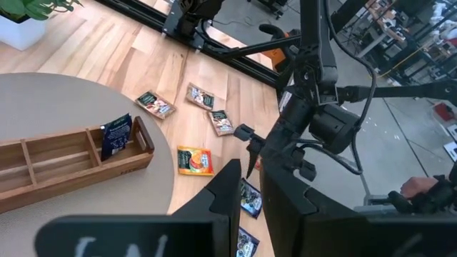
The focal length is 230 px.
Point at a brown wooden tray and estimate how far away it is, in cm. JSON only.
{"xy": [51, 164], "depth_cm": 34.5}
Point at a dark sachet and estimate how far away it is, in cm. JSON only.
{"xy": [116, 129], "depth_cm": 36.8}
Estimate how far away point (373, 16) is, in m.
4.568
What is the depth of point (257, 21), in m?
3.279
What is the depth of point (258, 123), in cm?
67.2
